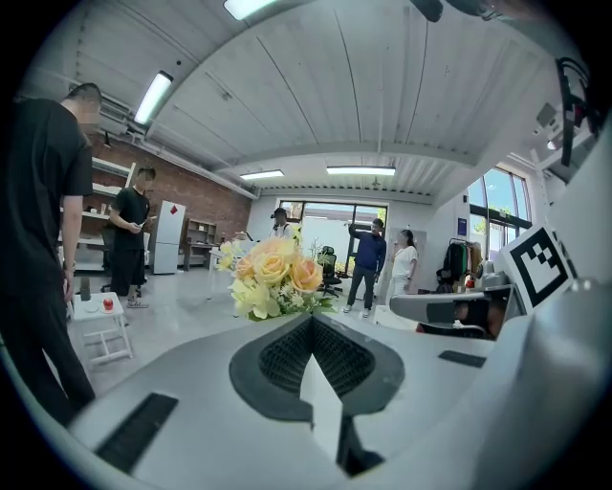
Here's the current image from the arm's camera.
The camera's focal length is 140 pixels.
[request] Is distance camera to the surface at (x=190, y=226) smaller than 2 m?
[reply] no
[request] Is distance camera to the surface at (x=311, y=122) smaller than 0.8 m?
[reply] no
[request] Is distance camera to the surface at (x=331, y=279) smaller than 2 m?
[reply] no
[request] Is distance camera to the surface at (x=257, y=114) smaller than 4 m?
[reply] yes
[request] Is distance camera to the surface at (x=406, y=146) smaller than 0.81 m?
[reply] no
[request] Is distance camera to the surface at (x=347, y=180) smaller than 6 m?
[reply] yes
